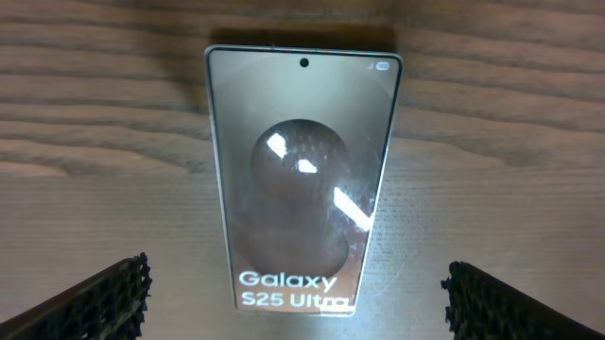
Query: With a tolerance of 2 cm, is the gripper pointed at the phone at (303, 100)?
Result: no
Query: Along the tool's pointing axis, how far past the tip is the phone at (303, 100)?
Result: about 55 mm
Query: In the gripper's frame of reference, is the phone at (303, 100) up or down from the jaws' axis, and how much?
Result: up: 42 mm
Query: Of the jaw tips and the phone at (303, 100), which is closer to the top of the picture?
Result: the phone at (303, 100)
